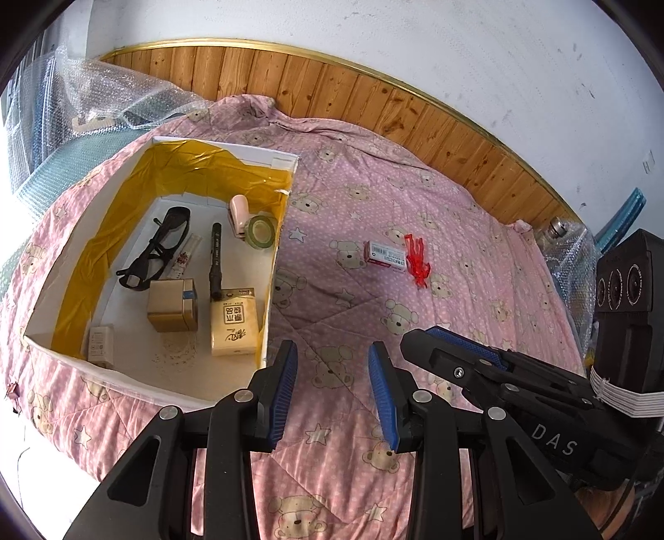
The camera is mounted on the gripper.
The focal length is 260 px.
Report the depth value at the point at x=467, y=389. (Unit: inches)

4.1

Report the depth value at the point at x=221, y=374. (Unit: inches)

9.7

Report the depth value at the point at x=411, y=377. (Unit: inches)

3.6

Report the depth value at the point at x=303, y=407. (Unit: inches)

10.0

